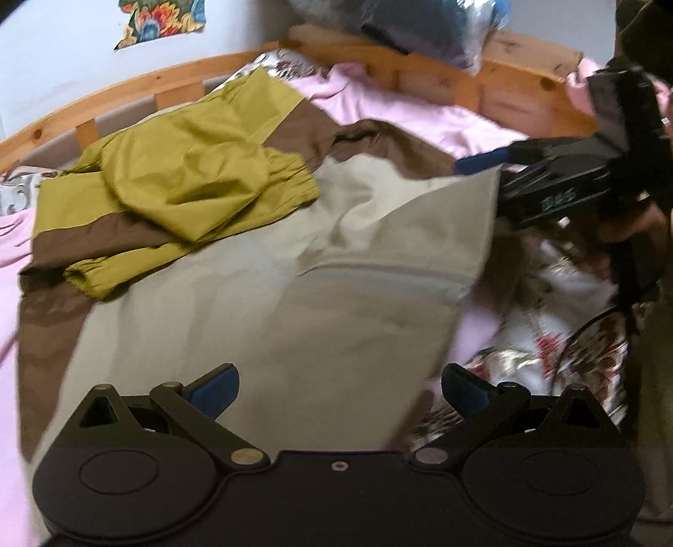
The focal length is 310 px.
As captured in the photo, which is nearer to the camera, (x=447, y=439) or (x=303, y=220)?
(x=447, y=439)

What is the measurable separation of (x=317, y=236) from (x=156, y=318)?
16.6 centimetres

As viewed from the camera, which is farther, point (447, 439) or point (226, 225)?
point (226, 225)

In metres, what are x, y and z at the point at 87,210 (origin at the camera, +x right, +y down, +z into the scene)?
(-0.338, -0.106, 0.308)

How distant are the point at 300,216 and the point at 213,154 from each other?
145 mm

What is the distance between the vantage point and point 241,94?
445 mm

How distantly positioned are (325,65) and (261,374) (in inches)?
27.20

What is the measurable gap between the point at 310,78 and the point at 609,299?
1.971 feet

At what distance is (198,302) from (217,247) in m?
0.081

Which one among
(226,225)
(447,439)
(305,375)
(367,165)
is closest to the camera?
(447,439)

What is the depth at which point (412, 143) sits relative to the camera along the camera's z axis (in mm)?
375

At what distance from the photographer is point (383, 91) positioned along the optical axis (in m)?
0.532

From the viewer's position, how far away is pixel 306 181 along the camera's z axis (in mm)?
350

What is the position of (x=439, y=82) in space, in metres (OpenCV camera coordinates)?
(0.189, -0.400, 0.494)

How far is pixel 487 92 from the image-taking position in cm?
44.6

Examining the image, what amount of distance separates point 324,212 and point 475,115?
37.6 centimetres

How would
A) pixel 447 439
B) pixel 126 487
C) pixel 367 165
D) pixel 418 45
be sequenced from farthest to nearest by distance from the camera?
pixel 418 45 > pixel 367 165 > pixel 447 439 > pixel 126 487

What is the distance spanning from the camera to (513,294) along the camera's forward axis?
23.6 centimetres

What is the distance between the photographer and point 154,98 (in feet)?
1.640

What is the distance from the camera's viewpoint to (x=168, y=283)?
0.818 feet

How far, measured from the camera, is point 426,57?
18.02 inches

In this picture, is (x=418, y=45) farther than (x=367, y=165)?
Yes

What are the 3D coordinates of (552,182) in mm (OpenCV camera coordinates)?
(89, -45, 105)
